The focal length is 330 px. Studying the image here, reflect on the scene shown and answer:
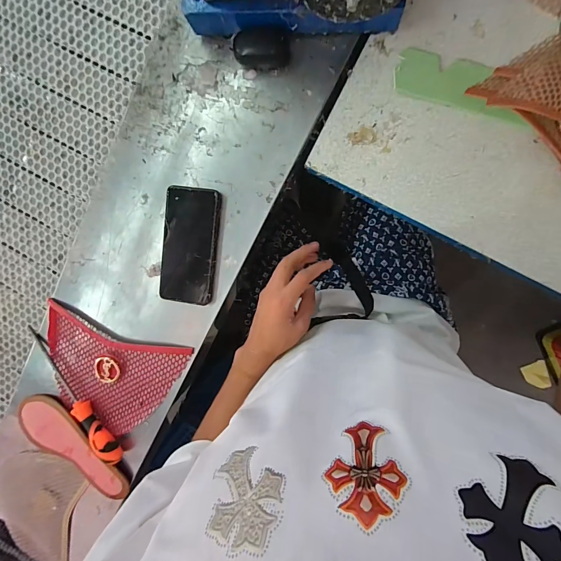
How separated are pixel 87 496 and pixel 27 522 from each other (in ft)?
0.444

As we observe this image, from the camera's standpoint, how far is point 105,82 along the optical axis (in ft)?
1.615

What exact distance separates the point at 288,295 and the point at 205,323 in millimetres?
146

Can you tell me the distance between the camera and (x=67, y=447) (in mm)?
518

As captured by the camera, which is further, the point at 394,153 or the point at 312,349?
the point at 394,153

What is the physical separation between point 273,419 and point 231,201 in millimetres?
307

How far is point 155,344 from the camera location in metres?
0.501

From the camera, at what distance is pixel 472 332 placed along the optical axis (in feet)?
3.784

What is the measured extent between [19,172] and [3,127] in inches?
2.88

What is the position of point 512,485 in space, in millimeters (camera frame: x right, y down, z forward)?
(125, 111, 177)

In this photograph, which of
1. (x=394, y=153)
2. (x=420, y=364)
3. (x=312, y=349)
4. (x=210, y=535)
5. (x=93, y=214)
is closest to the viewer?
(x=210, y=535)

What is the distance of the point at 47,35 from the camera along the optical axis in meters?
0.502

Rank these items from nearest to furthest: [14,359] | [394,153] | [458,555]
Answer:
[458,555] → [394,153] → [14,359]

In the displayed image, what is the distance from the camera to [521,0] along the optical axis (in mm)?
382

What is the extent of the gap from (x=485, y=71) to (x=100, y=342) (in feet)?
2.086

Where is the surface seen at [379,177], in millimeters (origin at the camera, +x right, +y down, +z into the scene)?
(131, -136, 433)

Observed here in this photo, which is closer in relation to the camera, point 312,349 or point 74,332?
point 312,349

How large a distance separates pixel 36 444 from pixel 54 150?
1.541ft

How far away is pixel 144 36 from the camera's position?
47.6cm

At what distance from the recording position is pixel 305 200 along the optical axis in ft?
3.758

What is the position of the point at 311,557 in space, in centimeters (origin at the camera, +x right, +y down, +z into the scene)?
(1.5, 13.7, 16.2)

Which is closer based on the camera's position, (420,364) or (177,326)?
(420,364)

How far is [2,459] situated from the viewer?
1.813 feet
